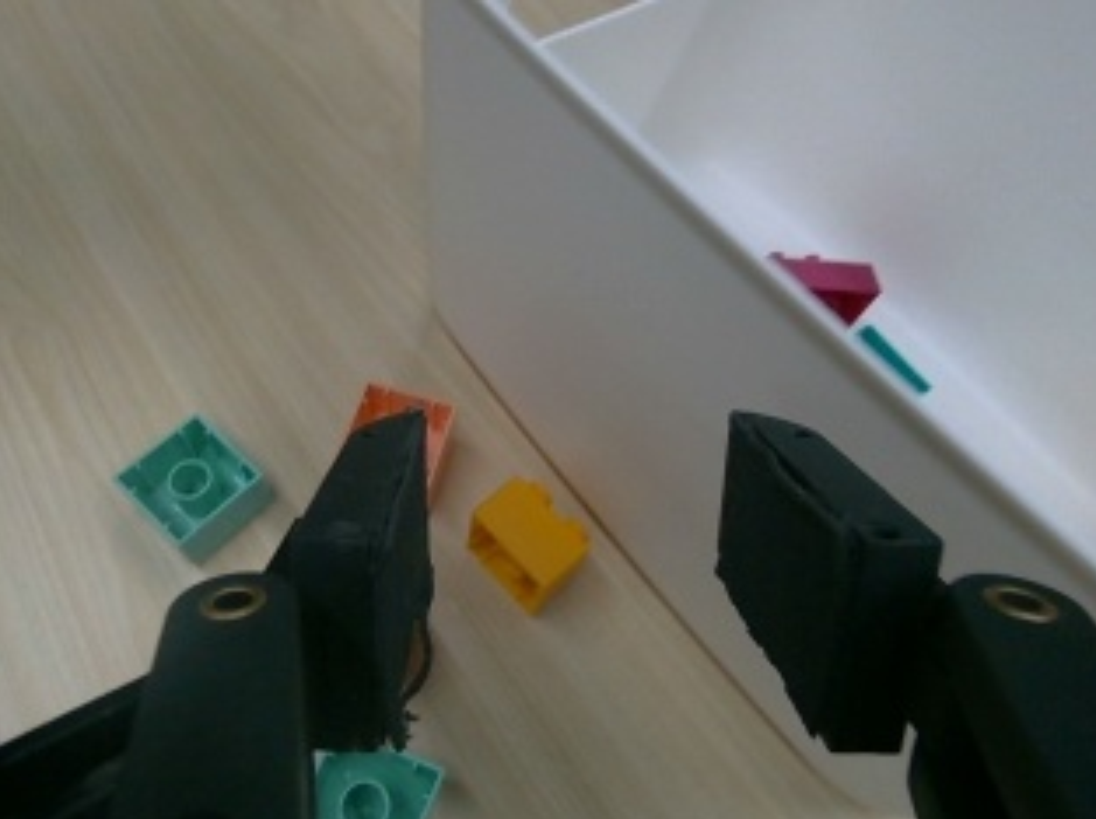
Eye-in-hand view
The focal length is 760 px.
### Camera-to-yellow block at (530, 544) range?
221 millimetres.

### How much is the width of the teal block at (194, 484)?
34 millimetres.

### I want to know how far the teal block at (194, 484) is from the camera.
238 millimetres.

